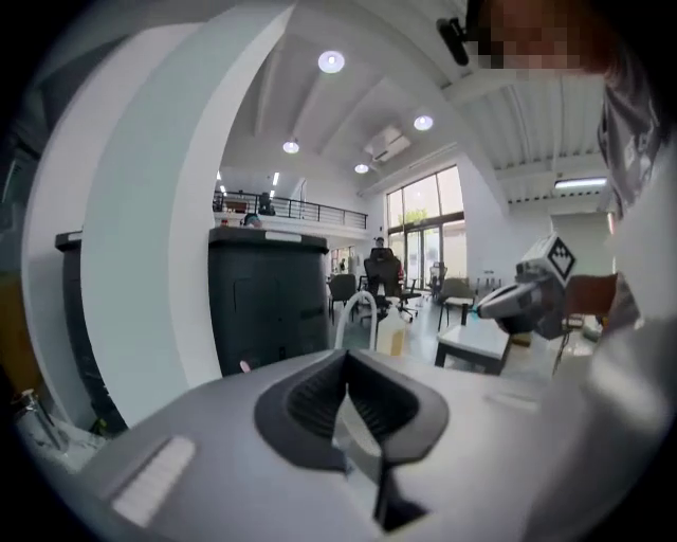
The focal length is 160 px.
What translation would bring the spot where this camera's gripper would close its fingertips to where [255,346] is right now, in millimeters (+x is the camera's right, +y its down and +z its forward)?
(-330, 230, 403)

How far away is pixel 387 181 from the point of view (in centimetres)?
599.1

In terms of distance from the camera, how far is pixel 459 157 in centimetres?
368.2

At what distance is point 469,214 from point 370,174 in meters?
4.481

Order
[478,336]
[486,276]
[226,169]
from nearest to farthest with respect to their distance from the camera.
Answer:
[478,336]
[486,276]
[226,169]

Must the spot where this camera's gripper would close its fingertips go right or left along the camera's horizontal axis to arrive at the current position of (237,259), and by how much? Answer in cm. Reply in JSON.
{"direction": "left", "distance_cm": 36.7}

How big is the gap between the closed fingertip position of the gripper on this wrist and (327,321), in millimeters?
678

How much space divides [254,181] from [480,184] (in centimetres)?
742.4

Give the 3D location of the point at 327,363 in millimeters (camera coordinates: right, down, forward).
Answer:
(-9, 55, 85)

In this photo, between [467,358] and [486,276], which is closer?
[467,358]

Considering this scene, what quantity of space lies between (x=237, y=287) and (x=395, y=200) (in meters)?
7.341

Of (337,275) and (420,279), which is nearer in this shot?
(337,275)

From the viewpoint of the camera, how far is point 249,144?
13.374 feet

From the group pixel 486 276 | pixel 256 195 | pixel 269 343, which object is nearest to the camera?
pixel 269 343

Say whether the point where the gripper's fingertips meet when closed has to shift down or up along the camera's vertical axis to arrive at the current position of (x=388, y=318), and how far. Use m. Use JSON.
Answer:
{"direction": "down", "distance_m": 0.129}

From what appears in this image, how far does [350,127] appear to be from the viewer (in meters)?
4.058

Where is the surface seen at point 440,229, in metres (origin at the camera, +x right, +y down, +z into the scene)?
(3.366, -1.411, 4.875)

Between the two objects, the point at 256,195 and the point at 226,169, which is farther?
the point at 256,195

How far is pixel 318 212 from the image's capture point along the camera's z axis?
20.307 feet

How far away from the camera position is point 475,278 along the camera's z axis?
367.4cm

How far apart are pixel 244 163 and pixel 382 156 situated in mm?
4728

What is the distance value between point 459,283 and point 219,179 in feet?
23.675

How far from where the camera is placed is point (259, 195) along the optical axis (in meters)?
5.323

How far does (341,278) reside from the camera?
2400 millimetres

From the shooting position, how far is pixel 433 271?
444.5 cm

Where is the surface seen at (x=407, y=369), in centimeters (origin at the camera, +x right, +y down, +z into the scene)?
(3.5, 5.3, 7.3)

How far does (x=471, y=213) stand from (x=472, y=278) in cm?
189.1
